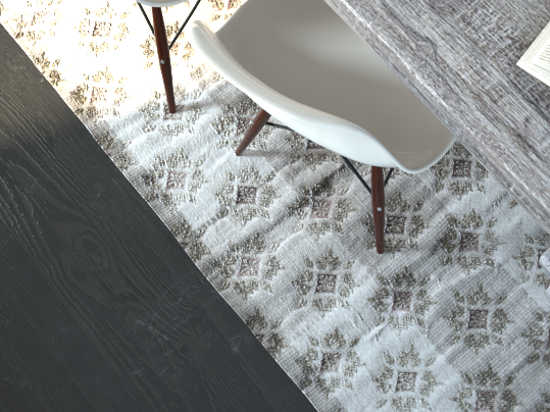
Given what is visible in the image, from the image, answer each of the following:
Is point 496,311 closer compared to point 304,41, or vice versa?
point 304,41

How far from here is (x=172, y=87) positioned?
201 cm

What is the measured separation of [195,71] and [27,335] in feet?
2.29

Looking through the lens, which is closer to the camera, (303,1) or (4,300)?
(303,1)

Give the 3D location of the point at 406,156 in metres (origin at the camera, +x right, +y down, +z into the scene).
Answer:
(0.23, -0.08, 1.54)

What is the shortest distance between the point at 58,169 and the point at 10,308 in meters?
0.33

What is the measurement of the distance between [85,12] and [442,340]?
3.72ft

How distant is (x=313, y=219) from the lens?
1978 millimetres

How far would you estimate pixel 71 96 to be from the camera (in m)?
2.11

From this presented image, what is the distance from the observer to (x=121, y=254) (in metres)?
1.99

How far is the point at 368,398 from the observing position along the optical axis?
1861 millimetres

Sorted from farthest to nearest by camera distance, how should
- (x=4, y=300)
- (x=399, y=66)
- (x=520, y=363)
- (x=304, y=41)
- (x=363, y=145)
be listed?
(x=4, y=300) → (x=520, y=363) → (x=304, y=41) → (x=363, y=145) → (x=399, y=66)

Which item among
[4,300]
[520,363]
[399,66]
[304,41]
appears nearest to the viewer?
[399,66]

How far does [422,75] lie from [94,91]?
42.8 inches

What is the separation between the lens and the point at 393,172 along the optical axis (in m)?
2.00

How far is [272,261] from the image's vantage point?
1.96m

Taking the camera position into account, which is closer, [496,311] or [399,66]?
[399,66]

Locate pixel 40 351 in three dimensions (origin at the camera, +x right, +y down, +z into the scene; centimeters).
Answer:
(-50, 31, 194)

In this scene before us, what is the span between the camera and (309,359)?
1.89m

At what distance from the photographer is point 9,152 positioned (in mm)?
2084

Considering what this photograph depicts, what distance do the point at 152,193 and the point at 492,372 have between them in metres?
0.83

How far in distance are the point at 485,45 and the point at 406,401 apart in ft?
2.89

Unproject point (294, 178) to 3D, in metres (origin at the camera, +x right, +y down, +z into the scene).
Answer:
(0.04, -0.06, 2.01)
